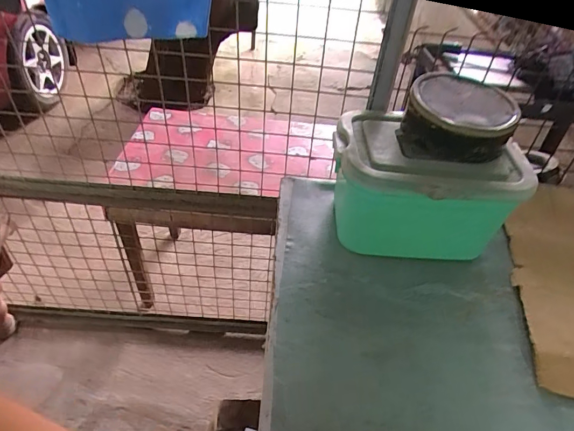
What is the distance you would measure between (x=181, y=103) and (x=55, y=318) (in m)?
1.197

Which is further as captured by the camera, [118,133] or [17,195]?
[17,195]

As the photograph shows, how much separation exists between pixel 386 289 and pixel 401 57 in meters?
0.493

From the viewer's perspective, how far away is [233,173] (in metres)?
1.207

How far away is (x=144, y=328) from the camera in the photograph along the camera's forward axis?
1.677 meters

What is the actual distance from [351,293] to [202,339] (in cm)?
107.0

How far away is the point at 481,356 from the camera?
70.4 centimetres

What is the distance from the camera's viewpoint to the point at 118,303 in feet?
5.287

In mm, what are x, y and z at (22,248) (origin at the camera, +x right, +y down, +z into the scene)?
(-894, 110, 1374)

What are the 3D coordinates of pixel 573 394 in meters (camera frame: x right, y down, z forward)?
(0.465, 0.290, 0.658)

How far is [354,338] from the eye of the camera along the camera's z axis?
70.4 cm

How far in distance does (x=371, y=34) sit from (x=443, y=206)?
17.01 inches

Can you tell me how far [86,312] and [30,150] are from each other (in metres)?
0.837

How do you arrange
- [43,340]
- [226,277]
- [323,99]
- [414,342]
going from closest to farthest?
[414,342]
[323,99]
[226,277]
[43,340]

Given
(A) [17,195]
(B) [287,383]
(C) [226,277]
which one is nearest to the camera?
(B) [287,383]

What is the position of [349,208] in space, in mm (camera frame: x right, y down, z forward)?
(122, -13, 797)

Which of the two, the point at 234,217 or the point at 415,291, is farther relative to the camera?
the point at 234,217

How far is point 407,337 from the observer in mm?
713

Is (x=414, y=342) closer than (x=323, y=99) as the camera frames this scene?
Yes

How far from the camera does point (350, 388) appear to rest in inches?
25.29

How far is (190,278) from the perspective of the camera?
1.469 metres

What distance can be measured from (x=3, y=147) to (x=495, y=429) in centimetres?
126.1

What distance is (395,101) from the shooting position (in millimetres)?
969
